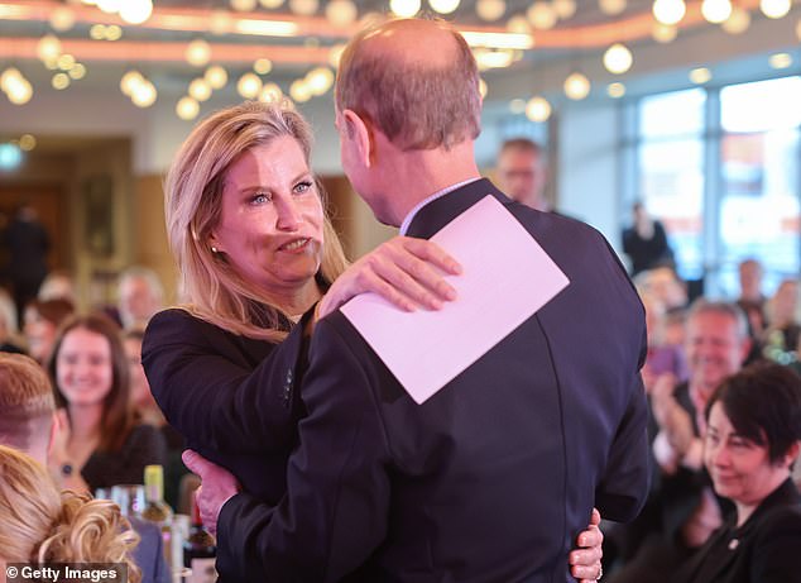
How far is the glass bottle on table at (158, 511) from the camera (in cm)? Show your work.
Edges: (148, 465), (170, 569)
True span ≈ 29.1 cm
Span in pixels = sqrt((170 - 148)^2 + (569 - 465)^2) = 106 px
Focal length ≈ 1180 px
Distance = focal length * true span / span in pixels = 1180 * 29.1 / 106 = 323.9 cm
